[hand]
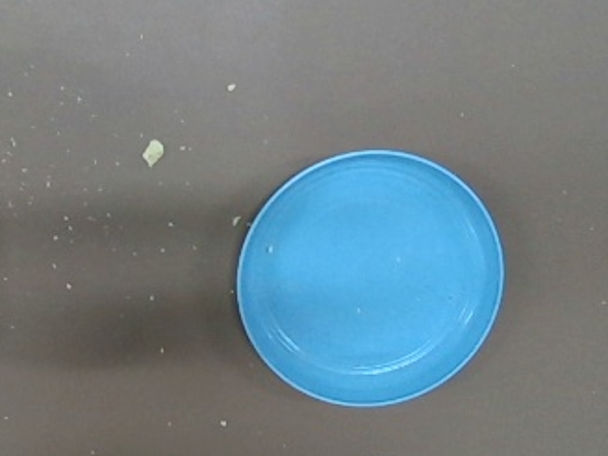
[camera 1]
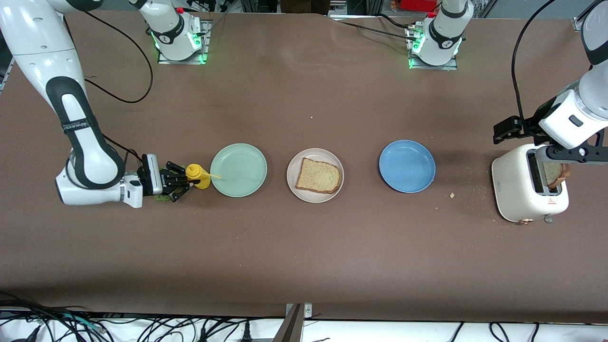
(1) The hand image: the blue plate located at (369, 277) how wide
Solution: Roughly 7.9 inches
